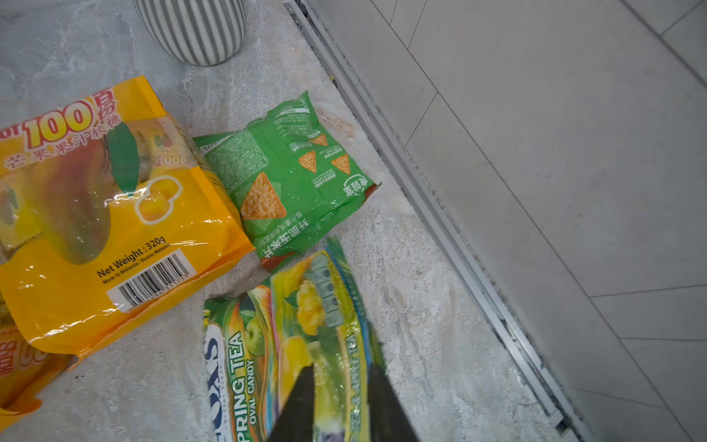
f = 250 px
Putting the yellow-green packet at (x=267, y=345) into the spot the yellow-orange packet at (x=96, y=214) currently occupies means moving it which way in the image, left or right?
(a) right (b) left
b
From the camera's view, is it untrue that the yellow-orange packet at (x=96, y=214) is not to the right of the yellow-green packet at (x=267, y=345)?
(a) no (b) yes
a
